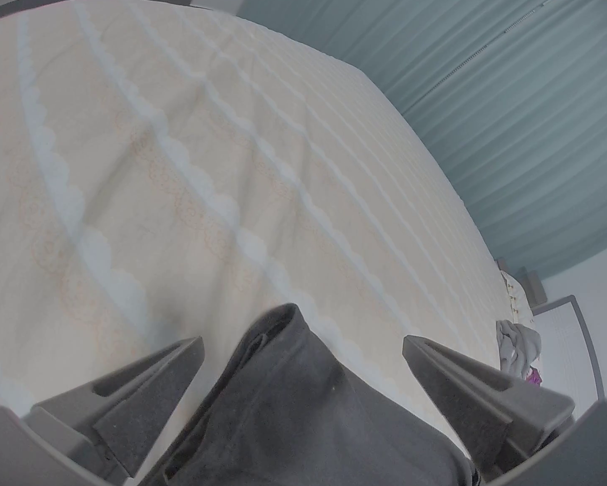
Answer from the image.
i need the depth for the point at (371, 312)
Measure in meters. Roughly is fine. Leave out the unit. 0.19
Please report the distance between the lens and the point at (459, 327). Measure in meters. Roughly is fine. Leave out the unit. 0.30
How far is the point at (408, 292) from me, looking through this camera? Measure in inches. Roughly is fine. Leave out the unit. 10
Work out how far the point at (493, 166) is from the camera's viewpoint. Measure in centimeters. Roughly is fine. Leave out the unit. 108
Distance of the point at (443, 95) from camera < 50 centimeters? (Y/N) N
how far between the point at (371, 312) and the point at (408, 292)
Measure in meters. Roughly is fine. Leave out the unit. 0.08
